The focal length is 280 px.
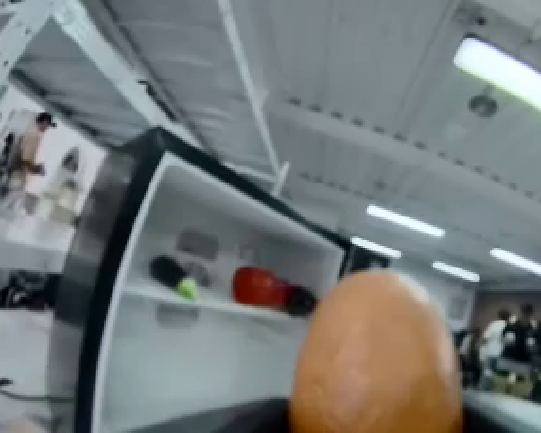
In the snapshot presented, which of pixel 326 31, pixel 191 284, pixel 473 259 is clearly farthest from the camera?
pixel 473 259

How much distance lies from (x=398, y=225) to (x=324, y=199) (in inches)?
57.49

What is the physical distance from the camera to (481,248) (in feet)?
13.295

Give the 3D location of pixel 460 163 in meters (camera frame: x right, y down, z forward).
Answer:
(1.997, -0.651, 2.629)

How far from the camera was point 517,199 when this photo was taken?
95.79 inches

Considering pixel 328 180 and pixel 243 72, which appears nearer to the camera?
pixel 243 72

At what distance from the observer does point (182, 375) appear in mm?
568

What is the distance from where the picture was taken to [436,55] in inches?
65.88

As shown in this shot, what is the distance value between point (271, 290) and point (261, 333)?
0.584 feet

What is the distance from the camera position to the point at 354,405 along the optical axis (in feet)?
0.205

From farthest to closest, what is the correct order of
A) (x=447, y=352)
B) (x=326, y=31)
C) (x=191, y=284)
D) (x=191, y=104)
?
1. (x=326, y=31)
2. (x=191, y=104)
3. (x=191, y=284)
4. (x=447, y=352)

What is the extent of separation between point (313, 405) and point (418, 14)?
2127mm

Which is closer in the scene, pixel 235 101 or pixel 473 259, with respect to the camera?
pixel 235 101

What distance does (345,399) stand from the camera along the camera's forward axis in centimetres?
6.4

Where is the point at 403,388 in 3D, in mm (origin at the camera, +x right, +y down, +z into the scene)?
(32, 45, 60)

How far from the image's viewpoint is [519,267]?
3973 millimetres

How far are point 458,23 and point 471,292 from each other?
212.47 inches

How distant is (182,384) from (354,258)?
17.90 inches

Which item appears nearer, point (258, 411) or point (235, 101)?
point (258, 411)

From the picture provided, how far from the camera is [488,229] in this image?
11.707 feet

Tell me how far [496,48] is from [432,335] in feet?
5.621

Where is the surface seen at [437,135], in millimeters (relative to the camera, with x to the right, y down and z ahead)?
(1563, -856, 2435)

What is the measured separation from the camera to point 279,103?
10.224 ft
